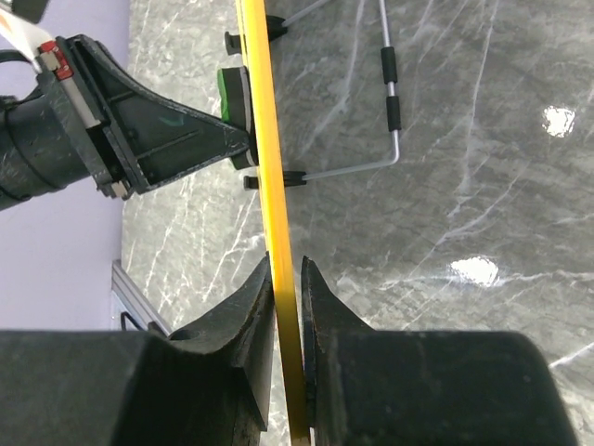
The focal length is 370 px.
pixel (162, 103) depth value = 23.9cm
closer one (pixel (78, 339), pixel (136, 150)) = Pixel (78, 339)
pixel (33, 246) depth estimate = 66.6cm
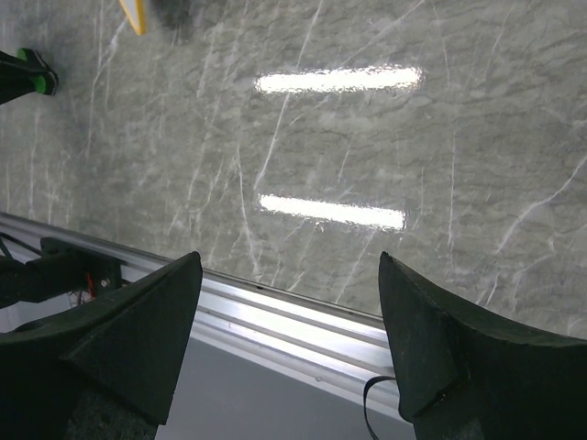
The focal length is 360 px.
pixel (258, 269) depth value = 39.2cm
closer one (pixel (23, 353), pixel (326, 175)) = Pixel (23, 353)
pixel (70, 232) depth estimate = 57.1cm
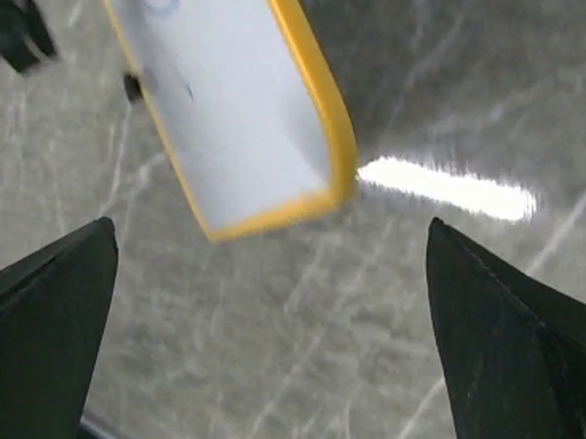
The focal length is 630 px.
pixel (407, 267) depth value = 37.2cm
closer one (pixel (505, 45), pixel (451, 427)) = Pixel (505, 45)
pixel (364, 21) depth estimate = 34.0cm
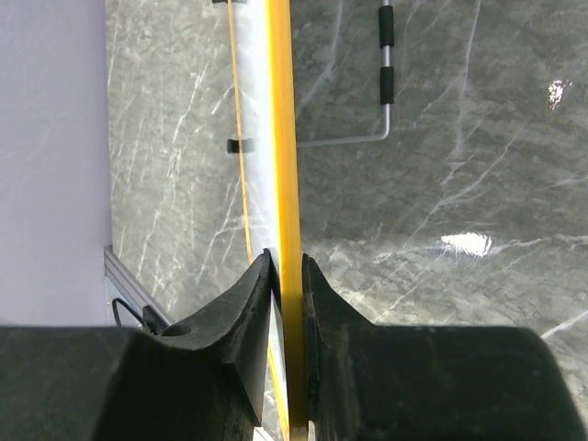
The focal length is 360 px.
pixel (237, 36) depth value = 36.2cm
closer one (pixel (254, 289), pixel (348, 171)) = Pixel (254, 289)
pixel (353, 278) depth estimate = 33.0cm
